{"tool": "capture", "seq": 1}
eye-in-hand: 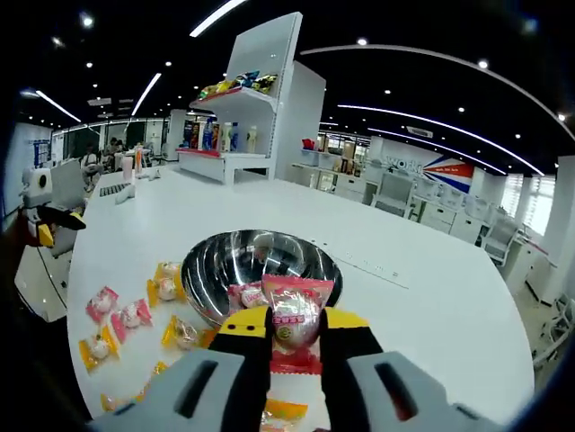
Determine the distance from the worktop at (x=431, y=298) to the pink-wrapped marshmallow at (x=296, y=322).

I get 383 mm.

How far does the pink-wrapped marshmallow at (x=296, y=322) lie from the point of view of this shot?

Looks like 95 mm.

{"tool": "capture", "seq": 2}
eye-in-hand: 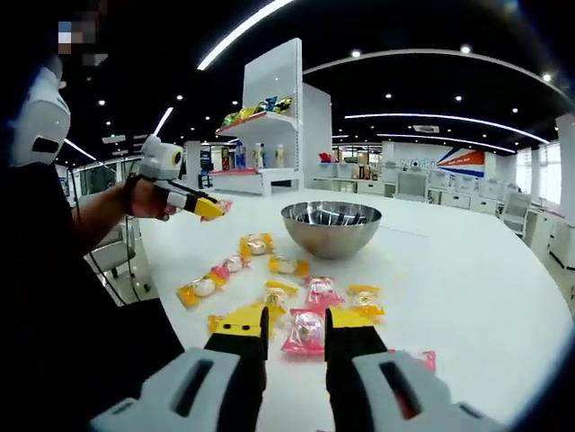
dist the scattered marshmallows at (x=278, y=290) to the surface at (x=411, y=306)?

Around 187 mm, point to point.

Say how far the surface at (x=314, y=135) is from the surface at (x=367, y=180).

They're about 1355 mm apart.

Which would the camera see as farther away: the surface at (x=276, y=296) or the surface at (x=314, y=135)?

The more distant is the surface at (x=314, y=135).

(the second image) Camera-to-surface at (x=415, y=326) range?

170 mm or so.

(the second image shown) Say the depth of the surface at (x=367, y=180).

Maybe 2463 mm.

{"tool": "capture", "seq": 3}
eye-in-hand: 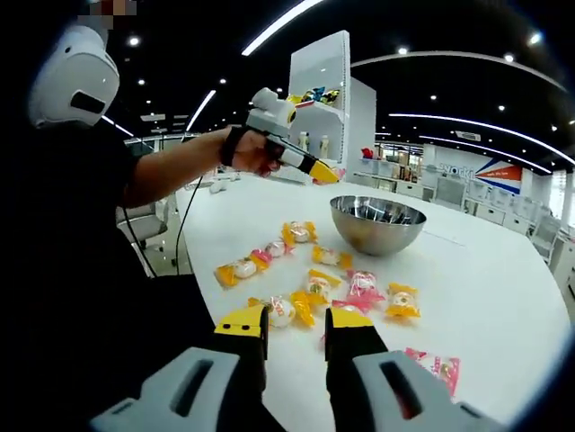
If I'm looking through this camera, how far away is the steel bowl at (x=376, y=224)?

Somewhere near 269 mm.

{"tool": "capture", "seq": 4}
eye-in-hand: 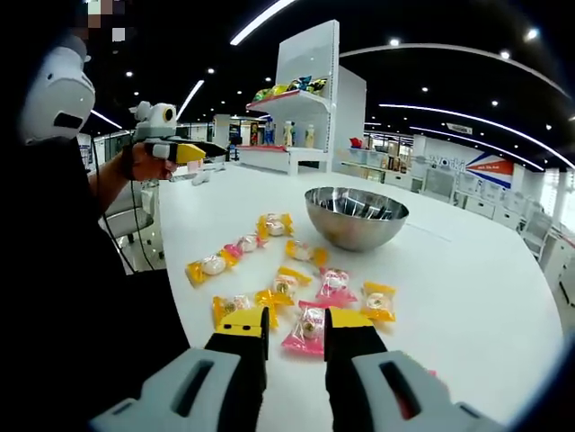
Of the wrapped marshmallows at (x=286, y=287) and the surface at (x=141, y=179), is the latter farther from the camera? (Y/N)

Y.

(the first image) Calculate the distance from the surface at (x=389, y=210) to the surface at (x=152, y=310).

Roughly 2294 mm.

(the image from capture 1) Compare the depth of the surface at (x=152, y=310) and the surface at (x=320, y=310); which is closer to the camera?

The nearer one is the surface at (x=320, y=310).

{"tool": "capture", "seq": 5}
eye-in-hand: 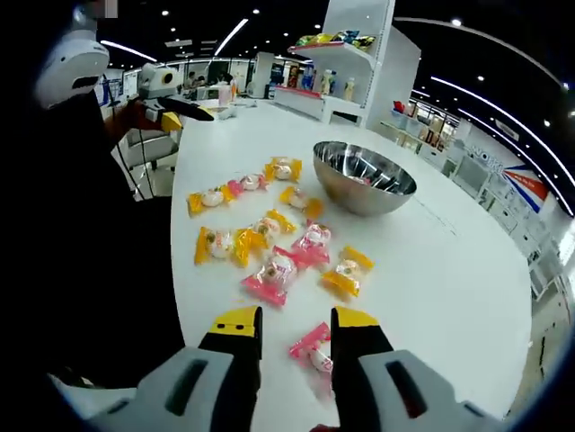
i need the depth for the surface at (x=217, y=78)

The depth is 5234 mm.

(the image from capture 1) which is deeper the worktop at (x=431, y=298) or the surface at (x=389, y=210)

The surface at (x=389, y=210) is further away.

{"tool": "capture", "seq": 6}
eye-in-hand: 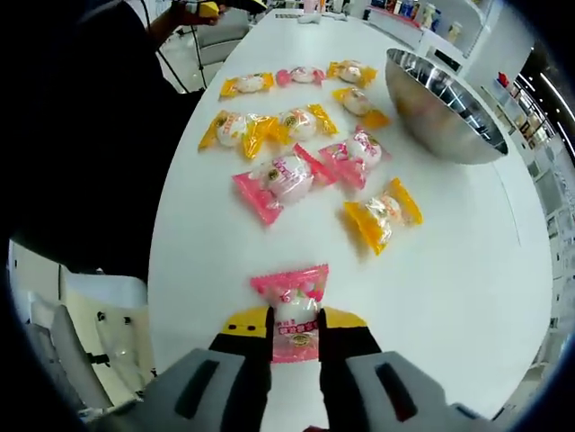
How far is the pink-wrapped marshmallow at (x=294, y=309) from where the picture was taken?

The depth is 101 mm.

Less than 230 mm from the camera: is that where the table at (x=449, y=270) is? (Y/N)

Y.

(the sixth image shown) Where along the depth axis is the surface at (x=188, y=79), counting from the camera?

That's 1343 mm.

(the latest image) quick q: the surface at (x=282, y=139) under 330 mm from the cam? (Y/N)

Y.

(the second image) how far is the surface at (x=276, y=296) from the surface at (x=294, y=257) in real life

Best guess: 147 mm.

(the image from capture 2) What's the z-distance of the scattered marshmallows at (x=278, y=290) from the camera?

I'd estimate 242 mm.

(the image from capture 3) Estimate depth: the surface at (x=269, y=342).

Approximately 162 mm.

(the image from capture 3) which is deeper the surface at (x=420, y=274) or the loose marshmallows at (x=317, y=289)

That's the surface at (x=420, y=274).

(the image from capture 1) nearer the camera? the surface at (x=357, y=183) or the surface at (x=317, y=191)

Pretty sure it's the surface at (x=317, y=191).

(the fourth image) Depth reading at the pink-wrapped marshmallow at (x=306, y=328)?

Close to 164 mm.

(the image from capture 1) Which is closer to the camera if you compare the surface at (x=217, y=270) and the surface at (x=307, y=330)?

It looks like the surface at (x=307, y=330) is nearer.

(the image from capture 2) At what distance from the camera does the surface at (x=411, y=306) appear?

About 206 mm.

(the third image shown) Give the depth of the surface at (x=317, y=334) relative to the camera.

The surface at (x=317, y=334) sits about 175 mm away.

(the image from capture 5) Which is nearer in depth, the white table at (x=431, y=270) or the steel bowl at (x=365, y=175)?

Should be the white table.

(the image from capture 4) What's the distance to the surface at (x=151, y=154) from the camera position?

Depth: 236 mm.

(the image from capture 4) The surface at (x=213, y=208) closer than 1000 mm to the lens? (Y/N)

Y.

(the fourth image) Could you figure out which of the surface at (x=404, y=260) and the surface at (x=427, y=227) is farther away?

I think the surface at (x=427, y=227).

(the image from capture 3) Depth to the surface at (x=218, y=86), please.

3572 mm.

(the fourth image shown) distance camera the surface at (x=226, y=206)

Depth: 532 mm.

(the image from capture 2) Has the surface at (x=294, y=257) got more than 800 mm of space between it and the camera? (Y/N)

N.

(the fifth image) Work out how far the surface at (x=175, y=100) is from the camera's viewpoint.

About 275 mm from the camera.

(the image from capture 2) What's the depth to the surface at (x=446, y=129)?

Around 4278 mm.

